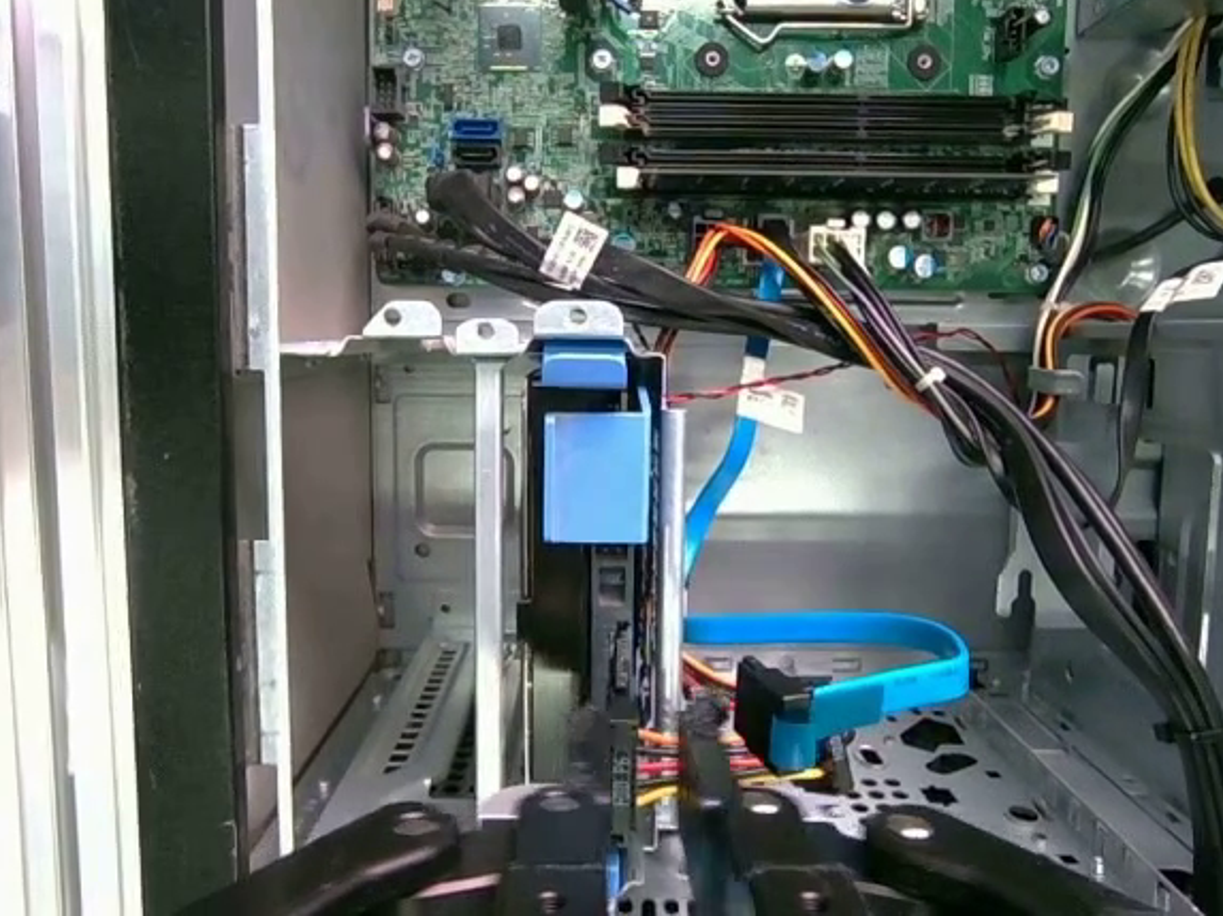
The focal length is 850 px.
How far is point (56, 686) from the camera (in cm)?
34.1
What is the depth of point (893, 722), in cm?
29.6
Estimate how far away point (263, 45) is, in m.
0.151
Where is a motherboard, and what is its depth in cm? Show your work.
Pixel: (809, 67)
Edge pixels: (370, 92), (1061, 92)
Apparent size = 1061 - 370 = 691 px
True size ≈ 24.1 cm
Distance = focal length · true size / apparent size = 850 · 24.1 / 691 = 29.6 cm
